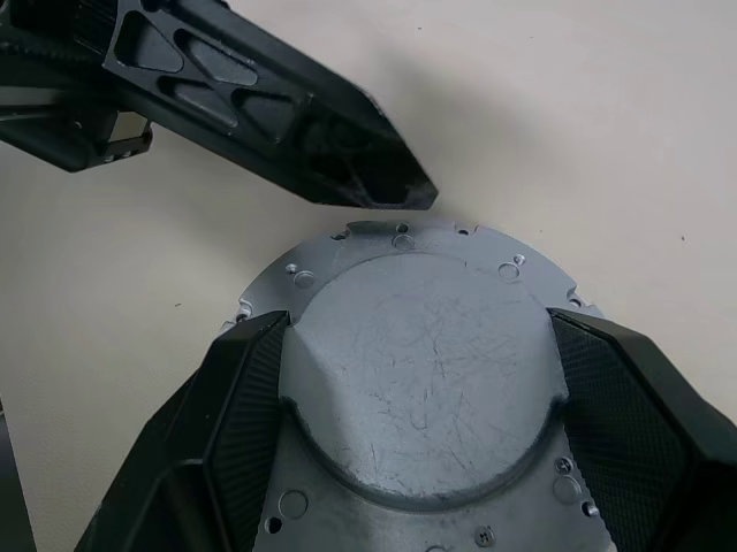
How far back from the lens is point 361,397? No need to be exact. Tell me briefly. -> 9cm, roughly.
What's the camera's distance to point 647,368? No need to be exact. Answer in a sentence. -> The depth is 7cm.
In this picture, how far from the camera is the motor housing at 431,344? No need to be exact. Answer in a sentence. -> The depth is 9cm.
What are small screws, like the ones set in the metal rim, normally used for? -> Fastening parts together
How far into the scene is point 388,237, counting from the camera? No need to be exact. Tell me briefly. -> 11cm.
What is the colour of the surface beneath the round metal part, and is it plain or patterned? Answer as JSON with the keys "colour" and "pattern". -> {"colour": "cream", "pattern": "plain"}
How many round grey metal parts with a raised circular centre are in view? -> There is one round grey metal part.
